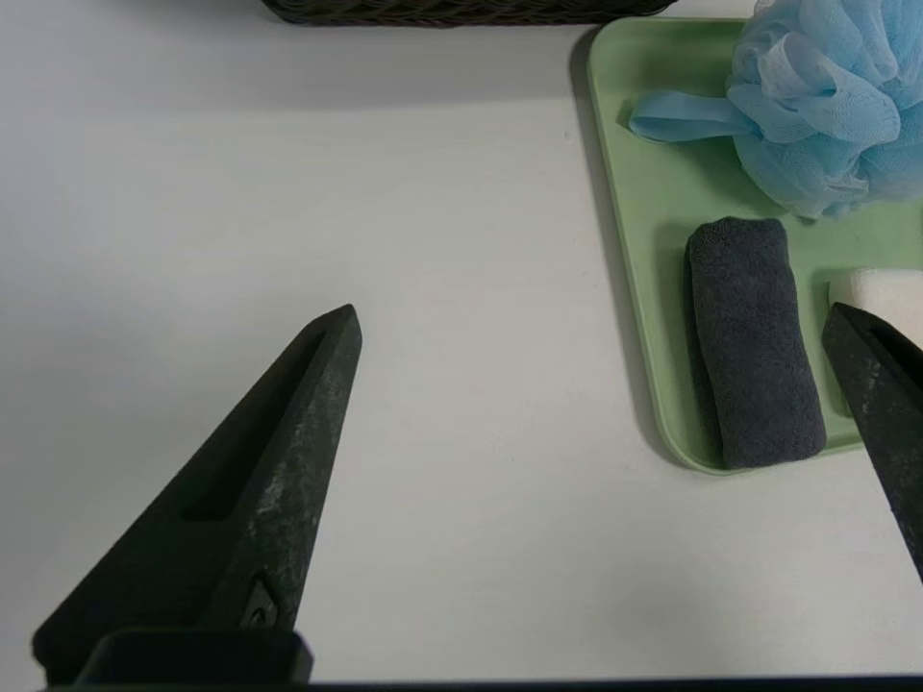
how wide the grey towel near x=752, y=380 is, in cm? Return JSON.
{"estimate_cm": 4.9}
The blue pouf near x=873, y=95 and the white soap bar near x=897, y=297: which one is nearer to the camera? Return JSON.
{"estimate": "blue pouf"}
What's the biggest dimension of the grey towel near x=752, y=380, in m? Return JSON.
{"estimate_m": 0.125}
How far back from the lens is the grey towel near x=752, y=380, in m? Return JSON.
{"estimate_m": 0.303}
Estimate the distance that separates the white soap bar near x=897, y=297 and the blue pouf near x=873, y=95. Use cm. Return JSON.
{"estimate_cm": 12.1}
